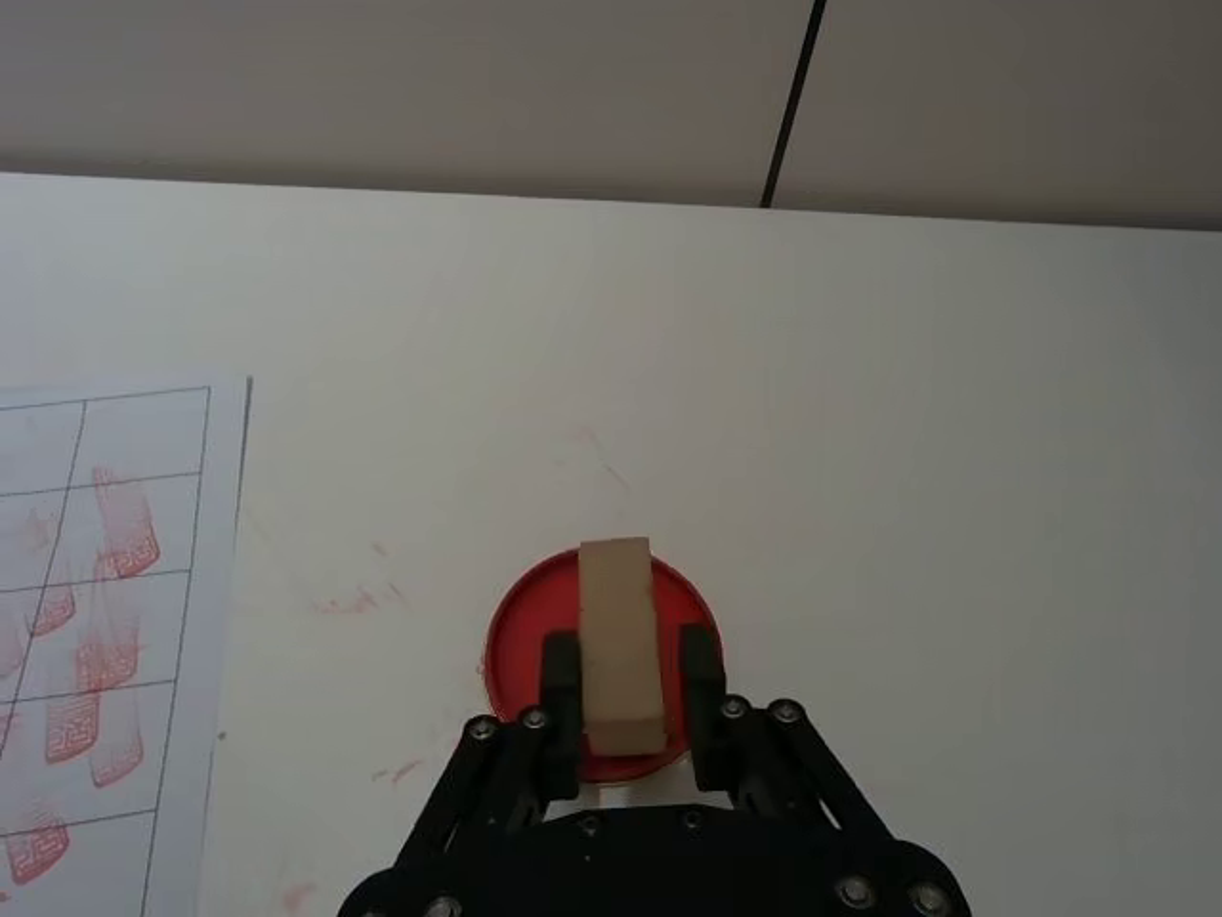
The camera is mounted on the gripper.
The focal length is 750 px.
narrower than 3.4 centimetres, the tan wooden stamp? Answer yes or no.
yes
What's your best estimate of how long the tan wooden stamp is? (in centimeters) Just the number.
5.0
